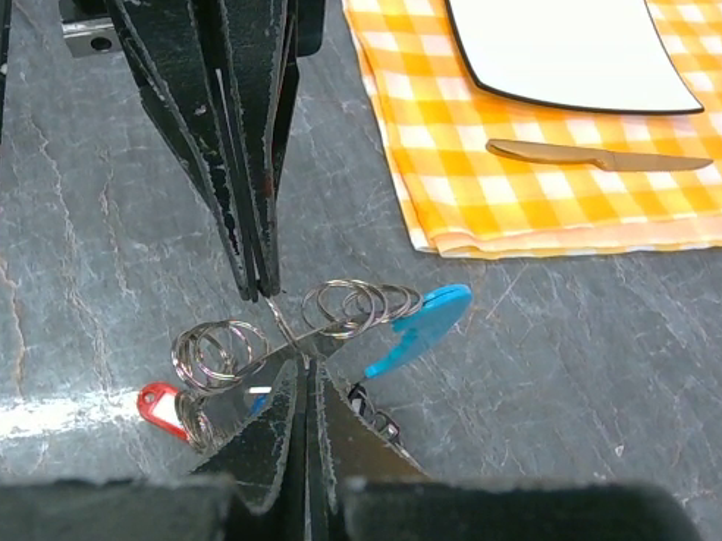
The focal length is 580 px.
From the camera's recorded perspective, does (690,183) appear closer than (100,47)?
No

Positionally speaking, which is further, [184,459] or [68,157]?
[68,157]

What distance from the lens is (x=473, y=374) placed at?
1.201ft

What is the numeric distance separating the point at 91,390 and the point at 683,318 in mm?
406

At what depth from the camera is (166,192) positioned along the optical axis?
37.0 centimetres

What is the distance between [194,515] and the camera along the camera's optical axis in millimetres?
32

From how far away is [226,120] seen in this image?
134 millimetres

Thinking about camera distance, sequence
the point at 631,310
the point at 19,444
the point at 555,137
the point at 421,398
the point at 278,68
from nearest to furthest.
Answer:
the point at 278,68, the point at 19,444, the point at 421,398, the point at 631,310, the point at 555,137

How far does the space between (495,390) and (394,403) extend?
0.224 ft

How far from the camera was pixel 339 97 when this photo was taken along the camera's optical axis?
45.1 centimetres

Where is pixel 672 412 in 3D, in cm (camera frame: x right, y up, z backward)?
(20.7, -9.5, -39.2)

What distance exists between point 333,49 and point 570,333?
0.941ft

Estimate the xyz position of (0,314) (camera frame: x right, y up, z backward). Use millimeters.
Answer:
(-202, -24, -305)

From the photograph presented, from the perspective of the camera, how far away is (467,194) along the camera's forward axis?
1.404 ft

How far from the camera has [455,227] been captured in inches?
15.72

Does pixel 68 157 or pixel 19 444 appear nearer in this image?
pixel 19 444

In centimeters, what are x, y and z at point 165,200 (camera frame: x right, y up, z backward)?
(-12.7, 4.6, -36.7)

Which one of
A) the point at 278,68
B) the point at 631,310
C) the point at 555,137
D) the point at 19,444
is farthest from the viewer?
the point at 555,137

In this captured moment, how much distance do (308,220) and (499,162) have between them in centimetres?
16.4

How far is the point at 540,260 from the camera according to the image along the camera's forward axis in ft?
1.393

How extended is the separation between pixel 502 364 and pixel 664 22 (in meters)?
0.441

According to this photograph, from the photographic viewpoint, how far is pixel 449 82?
1.583 ft

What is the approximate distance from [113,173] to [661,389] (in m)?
0.393
